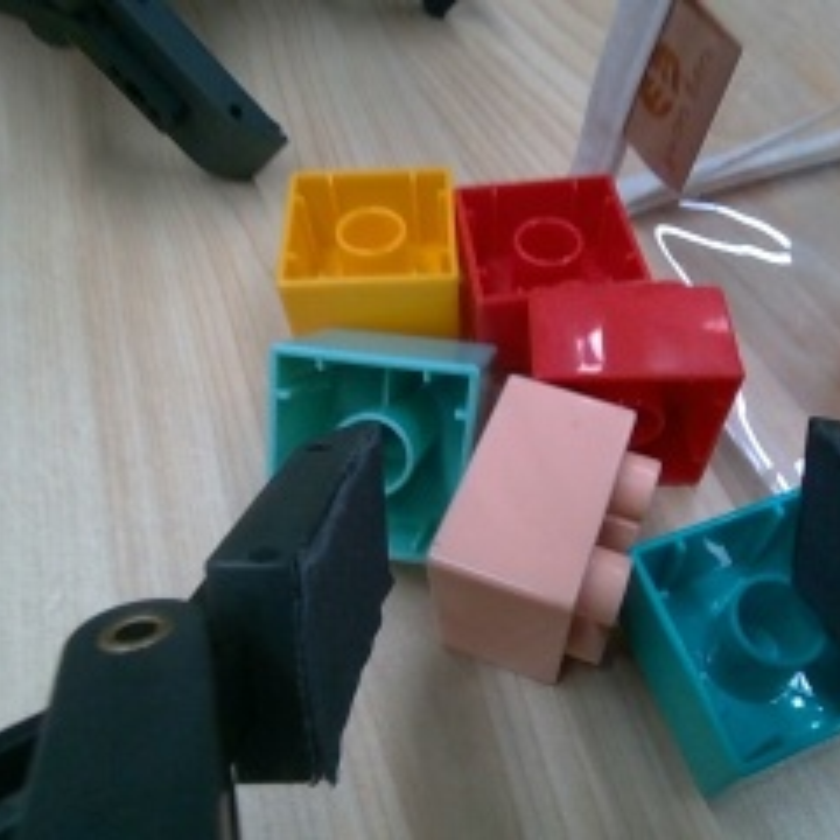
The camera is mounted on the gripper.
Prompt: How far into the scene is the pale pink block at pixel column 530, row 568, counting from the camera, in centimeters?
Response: It's about 9.3cm away.

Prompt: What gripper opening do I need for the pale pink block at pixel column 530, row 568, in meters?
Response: Best guess: 0.023m.

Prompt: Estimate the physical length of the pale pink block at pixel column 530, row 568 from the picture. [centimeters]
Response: About 4.1cm.

